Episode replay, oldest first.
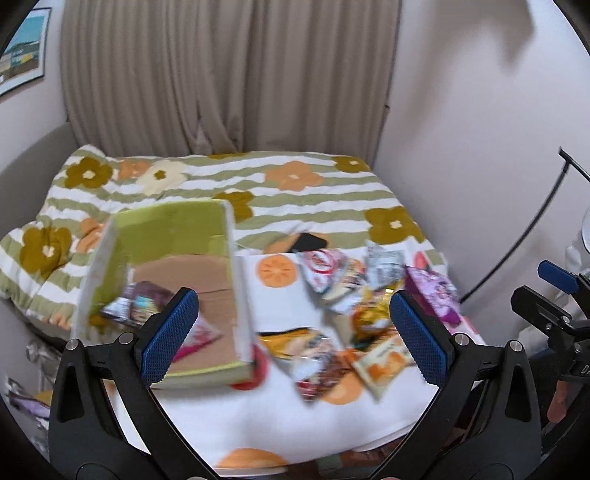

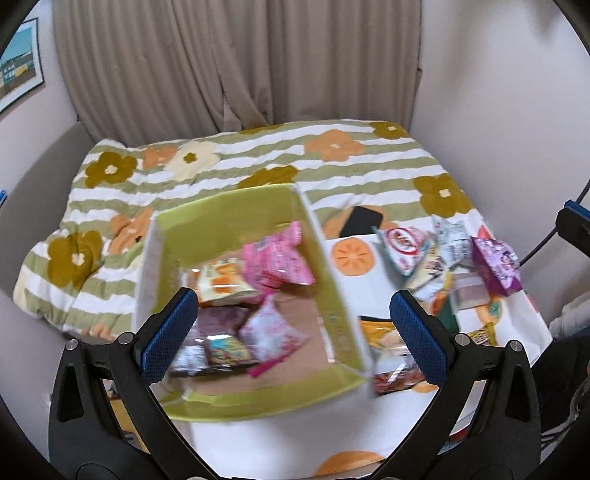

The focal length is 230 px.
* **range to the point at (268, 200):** 16 in.
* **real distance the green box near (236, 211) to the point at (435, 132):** 53 in.
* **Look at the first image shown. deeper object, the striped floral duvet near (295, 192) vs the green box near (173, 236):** The striped floral duvet.
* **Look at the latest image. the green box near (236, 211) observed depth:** 16 in.
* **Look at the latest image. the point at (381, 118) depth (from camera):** 55 in.
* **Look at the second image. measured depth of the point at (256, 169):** 40 in.
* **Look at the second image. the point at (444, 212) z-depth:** 31 in.
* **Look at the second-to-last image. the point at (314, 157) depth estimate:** 58 in.
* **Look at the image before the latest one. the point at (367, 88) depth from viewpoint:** 50 in.
